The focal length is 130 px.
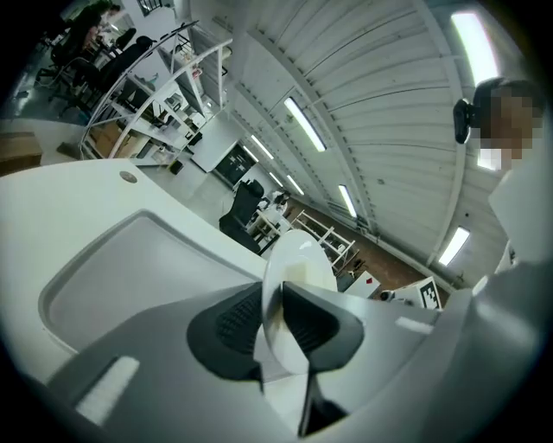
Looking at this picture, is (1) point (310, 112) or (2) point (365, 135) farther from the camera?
(1) point (310, 112)

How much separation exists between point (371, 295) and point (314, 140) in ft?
11.898

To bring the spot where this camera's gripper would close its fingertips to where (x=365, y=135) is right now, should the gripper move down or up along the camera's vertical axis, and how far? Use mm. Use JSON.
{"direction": "up", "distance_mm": 1311}

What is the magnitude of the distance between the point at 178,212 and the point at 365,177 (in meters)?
2.949

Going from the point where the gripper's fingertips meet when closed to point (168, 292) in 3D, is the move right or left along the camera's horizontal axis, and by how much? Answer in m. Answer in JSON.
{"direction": "left", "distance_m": 0.156}

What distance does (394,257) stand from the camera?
2.669m

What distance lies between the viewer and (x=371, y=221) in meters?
3.012

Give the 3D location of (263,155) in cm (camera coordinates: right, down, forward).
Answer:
(-36.8, -205.2, 387.6)

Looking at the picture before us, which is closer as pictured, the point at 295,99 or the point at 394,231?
the point at 295,99

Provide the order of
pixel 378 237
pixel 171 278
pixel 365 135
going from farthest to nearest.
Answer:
pixel 378 237
pixel 365 135
pixel 171 278

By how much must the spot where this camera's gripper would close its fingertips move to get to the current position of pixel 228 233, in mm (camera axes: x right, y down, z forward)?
(-496, 82, 1197)

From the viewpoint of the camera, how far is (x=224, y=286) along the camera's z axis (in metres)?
0.236

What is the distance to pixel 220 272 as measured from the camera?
26.0cm

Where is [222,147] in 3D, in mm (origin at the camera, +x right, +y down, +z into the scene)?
(-1798, -2463, 3922)

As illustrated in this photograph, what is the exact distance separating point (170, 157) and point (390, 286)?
18.122 ft

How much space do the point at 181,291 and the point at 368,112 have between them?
2246 mm

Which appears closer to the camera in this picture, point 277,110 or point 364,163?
point 364,163

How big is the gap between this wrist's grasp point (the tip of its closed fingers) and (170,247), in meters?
0.219

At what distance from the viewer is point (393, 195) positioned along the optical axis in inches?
75.47

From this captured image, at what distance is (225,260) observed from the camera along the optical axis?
0.950 ft

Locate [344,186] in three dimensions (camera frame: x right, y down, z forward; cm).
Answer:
(149.3, -73.3, 260.5)

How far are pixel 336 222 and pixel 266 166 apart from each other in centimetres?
299.3

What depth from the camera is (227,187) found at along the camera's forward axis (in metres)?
4.031

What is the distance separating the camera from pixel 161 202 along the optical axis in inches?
10.60

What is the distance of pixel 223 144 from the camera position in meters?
3.900

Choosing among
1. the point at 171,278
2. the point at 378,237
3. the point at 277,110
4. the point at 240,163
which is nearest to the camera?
the point at 171,278

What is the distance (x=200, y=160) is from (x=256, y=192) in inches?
143.06
